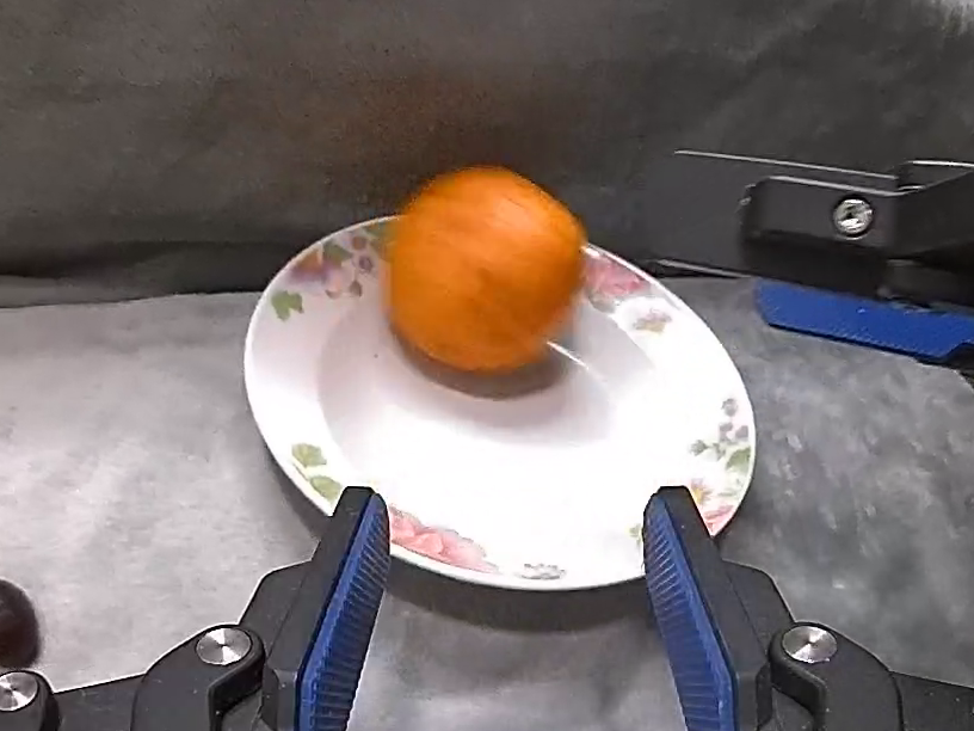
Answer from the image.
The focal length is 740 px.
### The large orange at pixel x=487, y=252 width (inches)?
2.7

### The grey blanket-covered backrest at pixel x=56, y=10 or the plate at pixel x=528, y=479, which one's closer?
grey blanket-covered backrest

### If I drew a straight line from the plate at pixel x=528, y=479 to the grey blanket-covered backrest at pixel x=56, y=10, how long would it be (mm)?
222

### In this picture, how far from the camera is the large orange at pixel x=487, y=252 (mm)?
248

